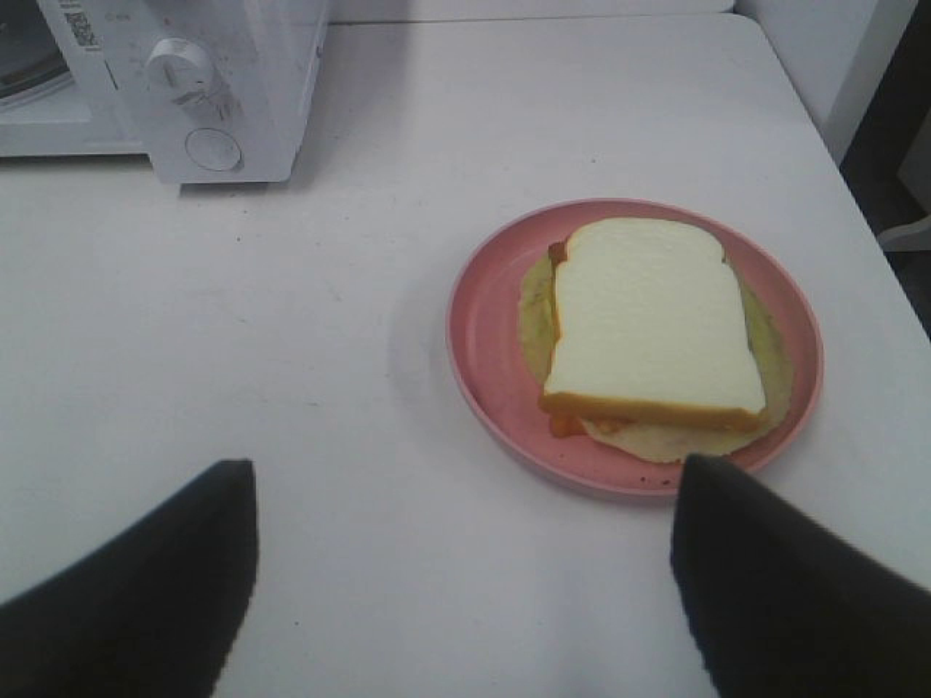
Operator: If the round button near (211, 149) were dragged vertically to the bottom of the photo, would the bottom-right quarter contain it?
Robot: no
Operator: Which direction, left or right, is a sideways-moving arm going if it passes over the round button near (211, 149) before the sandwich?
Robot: right
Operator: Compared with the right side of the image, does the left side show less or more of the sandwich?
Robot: less
